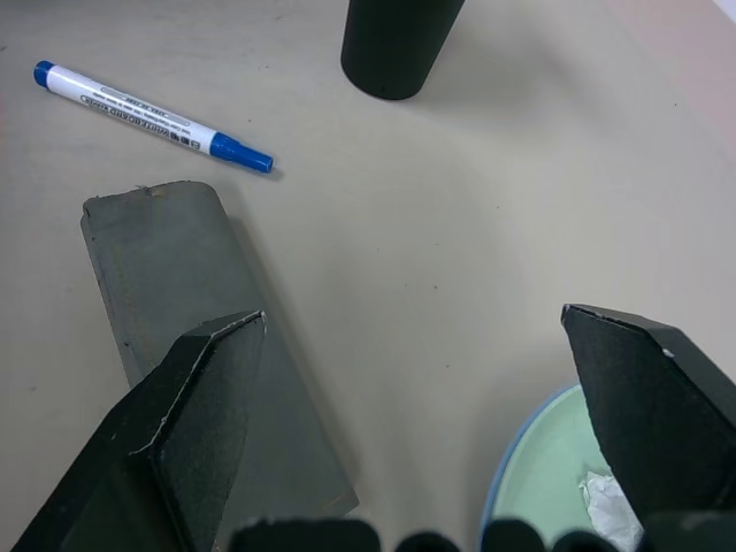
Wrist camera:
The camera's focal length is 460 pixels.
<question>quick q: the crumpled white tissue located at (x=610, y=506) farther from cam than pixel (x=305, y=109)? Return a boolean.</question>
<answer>False</answer>
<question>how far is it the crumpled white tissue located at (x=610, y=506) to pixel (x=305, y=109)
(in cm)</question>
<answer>Approximately 24.8 cm.</answer>
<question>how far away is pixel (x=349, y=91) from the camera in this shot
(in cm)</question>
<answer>Approximately 27.9 cm.</answer>
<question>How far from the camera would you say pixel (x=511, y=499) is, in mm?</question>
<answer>Approximately 173 mm.</answer>
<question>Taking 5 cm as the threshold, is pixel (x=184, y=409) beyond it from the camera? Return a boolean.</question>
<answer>True</answer>
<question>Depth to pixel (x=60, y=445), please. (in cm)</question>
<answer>Approximately 15.8 cm.</answer>
